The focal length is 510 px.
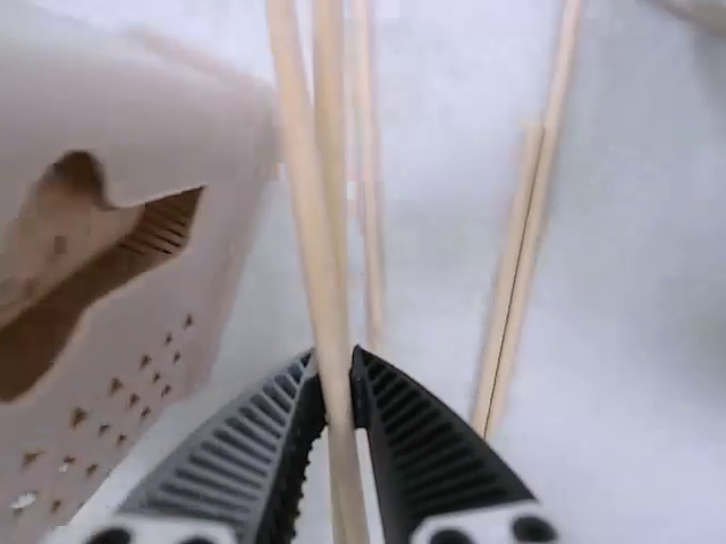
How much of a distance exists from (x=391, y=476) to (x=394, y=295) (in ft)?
0.458

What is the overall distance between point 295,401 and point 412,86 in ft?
0.422

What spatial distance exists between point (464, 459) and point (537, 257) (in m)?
0.144

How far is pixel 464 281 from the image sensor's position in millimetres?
226

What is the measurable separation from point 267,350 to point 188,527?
0.172 meters

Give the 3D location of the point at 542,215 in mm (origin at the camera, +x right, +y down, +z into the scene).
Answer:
(73, -23, 209)

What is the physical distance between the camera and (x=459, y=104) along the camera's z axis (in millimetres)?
190

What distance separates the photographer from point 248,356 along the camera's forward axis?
0.248 m

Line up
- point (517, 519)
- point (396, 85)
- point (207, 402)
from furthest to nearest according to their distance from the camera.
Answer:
point (207, 402) → point (396, 85) → point (517, 519)

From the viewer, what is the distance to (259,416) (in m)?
0.100

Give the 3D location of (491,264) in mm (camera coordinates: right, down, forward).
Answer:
(56, -3, 221)

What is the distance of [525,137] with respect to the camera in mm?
196

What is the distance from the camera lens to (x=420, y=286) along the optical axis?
0.743 feet

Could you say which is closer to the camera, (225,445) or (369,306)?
(225,445)

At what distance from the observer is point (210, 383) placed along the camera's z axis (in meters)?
0.253

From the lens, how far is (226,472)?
8.7 cm

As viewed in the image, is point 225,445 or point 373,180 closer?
point 225,445
